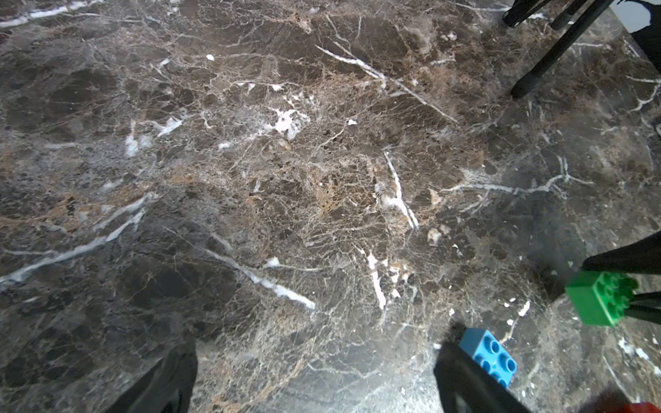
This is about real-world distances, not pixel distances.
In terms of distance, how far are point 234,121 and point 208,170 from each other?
1.86 inches

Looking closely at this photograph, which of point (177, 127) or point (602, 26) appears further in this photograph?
point (602, 26)

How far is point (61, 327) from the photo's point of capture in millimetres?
140

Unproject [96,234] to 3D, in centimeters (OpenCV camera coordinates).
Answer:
(-14.8, 1.6, 15.8)

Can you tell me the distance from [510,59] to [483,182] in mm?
206

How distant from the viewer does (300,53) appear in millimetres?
260

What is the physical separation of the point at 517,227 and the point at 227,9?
0.348 m

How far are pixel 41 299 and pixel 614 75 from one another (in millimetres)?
741

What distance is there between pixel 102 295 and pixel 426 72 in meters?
0.352

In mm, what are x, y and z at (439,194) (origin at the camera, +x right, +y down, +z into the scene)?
(102, -11, 263)

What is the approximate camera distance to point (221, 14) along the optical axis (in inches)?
9.55

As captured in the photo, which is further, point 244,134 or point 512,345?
point 512,345

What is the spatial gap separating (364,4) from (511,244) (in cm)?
29.2

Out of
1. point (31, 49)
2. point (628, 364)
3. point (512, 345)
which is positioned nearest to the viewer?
point (31, 49)

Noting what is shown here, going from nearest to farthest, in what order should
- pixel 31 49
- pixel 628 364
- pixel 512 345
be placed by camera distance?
1. pixel 31 49
2. pixel 512 345
3. pixel 628 364

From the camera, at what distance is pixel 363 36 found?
297 millimetres

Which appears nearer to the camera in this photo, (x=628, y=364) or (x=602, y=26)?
(x=628, y=364)

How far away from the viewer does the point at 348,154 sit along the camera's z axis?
24.2 centimetres

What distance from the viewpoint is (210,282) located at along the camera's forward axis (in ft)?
0.567

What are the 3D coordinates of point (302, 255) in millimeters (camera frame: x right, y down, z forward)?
(-22, 34, 200)

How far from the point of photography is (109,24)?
203 mm

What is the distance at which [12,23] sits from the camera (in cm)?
17.9

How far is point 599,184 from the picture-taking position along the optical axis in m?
0.355
